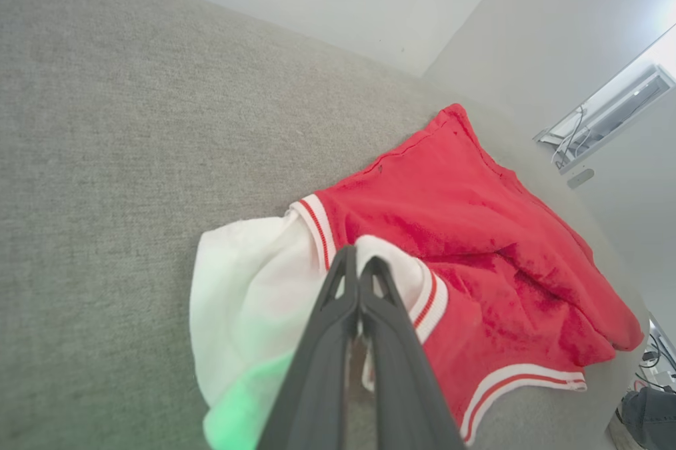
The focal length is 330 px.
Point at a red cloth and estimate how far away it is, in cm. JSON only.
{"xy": [538, 321], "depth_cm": 25.4}
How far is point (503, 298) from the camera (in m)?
0.229
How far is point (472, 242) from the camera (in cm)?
22.9
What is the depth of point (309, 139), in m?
0.230
